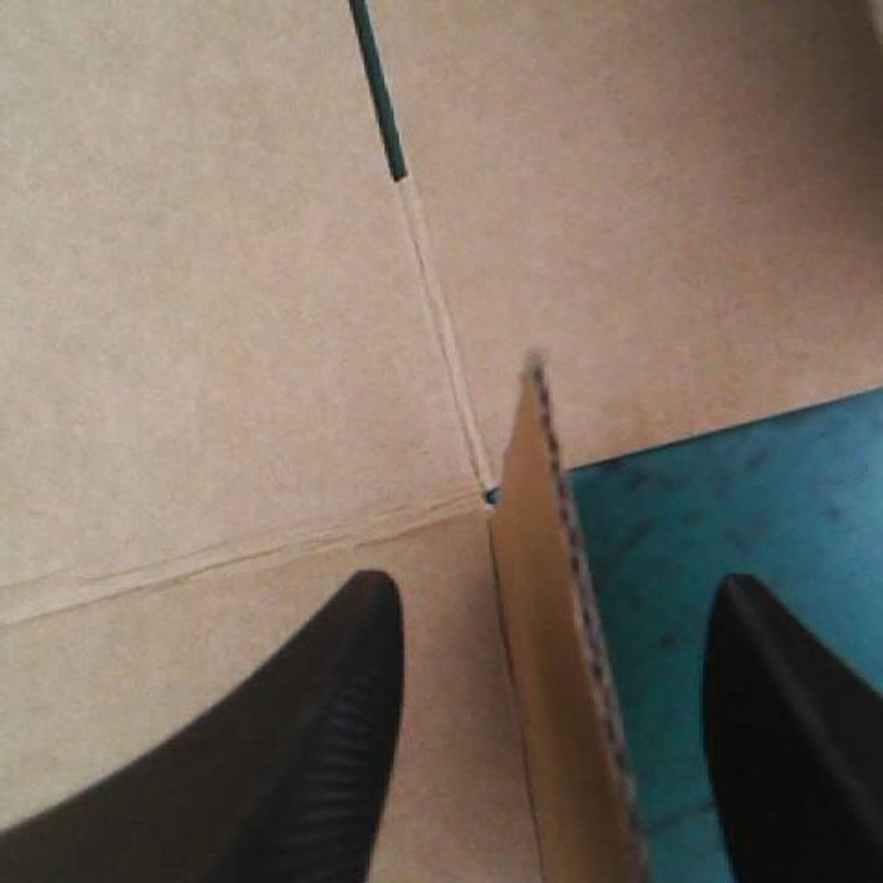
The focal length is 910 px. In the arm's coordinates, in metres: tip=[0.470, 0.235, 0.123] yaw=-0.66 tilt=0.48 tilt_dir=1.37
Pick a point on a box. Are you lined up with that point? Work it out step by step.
Box: at (243, 344)
Where the gripper would land: (600, 594)
Error right in the picture ≈ -0.073 m
Error up in the picture ≈ 0.046 m
Picture right, in the arm's axes = (cos(yaw), sin(yaw)) = (cos(-0.66), sin(-0.66)) = (0.790, -0.613)
Picture up, in the arm's axes = (-sin(yaw), cos(yaw)) = (0.613, 0.790)
Move = error right × picture right + error up × picture up = -0.073 × (0.790, -0.613) + 0.046 × (0.613, 0.790) = (-0.029, 0.081) m
Target = tip + move = (0.470, 0.235) + (-0.029, 0.081) = (0.441, 0.316) m
Length of the move = √((-0.029)² + 0.081²) = 0.086 m
Lined up (within 0.02 m)? 0.086 ≥ 0.02, so no
